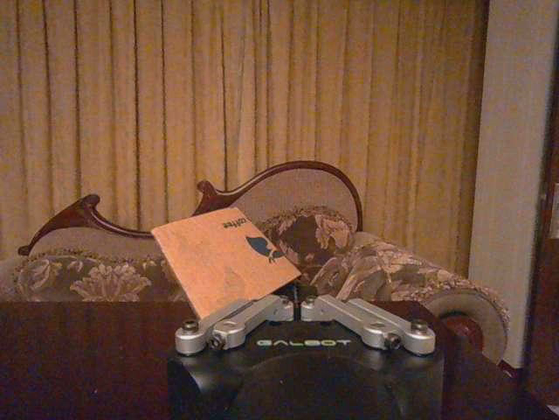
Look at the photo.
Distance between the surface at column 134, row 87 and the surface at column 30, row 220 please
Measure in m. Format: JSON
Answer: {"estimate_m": 1.09}
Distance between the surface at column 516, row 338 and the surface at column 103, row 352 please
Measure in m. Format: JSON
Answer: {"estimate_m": 1.88}
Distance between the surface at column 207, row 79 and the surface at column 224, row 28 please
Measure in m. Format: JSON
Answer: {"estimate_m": 0.33}
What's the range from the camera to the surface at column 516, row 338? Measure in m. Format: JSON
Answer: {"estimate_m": 1.63}
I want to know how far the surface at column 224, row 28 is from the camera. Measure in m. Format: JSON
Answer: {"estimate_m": 2.12}
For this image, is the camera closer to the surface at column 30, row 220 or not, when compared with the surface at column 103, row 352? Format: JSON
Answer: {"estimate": false}
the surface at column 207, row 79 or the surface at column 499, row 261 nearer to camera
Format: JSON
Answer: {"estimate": "surface at column 499, row 261"}
